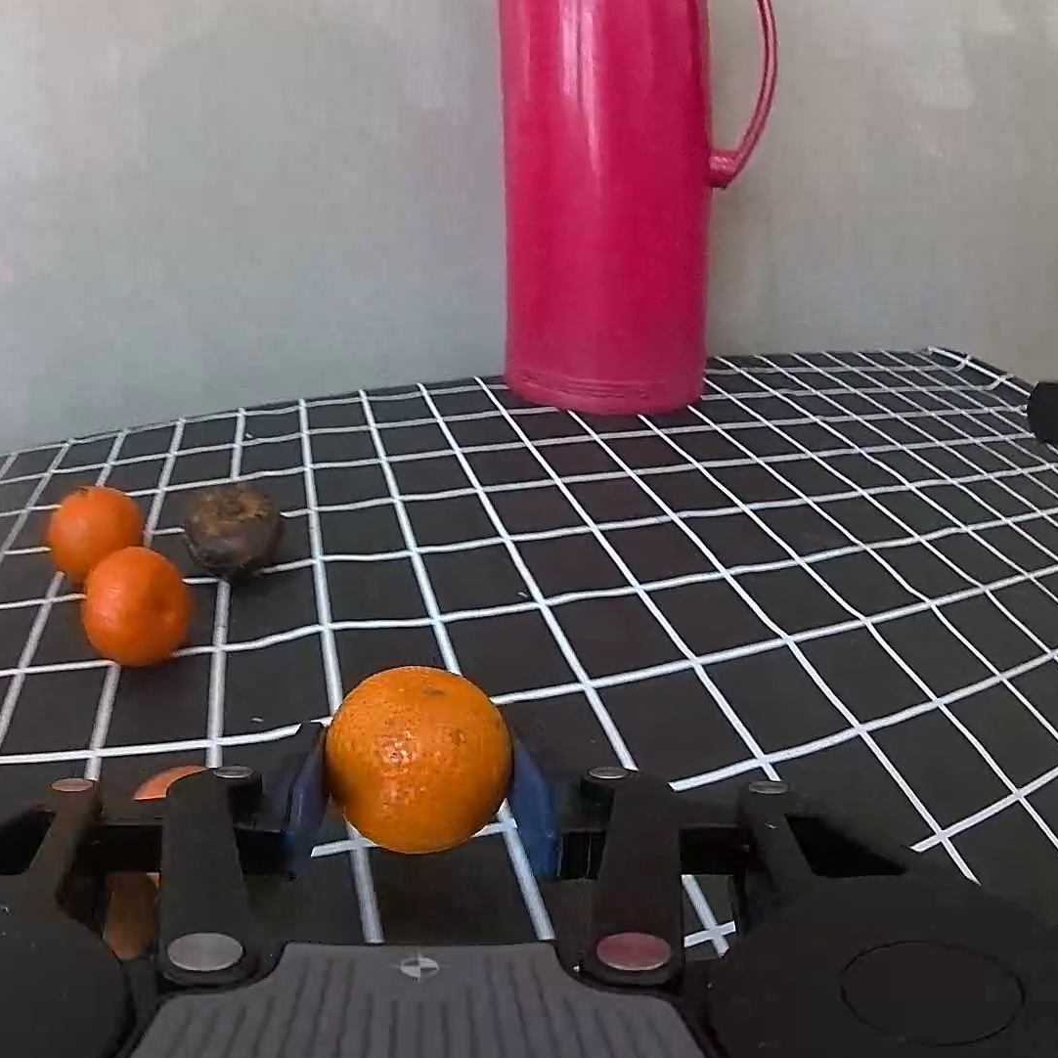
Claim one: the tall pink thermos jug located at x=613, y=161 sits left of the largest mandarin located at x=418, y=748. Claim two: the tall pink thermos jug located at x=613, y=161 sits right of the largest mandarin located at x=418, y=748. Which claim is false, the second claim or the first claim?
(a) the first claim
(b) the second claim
a
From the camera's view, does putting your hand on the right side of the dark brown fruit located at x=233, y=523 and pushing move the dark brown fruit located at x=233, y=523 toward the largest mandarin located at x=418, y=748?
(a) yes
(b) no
b
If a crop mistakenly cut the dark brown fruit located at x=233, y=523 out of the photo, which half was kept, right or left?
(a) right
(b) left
a
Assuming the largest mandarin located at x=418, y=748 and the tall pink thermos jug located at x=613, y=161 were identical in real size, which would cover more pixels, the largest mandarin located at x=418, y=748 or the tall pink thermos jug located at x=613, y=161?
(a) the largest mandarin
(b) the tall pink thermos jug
a
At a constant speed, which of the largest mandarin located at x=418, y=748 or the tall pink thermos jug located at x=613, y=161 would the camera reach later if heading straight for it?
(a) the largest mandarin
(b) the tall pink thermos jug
b
